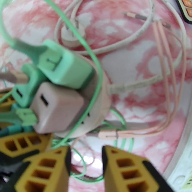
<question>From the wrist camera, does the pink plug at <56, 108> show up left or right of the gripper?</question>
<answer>left</answer>
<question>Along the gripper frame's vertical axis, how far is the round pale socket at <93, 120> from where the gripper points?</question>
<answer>0.7 centimetres up</answer>
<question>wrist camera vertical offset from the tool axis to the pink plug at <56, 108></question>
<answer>3.3 centimetres up</answer>
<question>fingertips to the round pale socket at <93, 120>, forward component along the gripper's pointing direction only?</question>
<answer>~3.3 centimetres</answer>
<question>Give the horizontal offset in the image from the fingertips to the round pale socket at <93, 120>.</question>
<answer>0.5 centimetres right</answer>
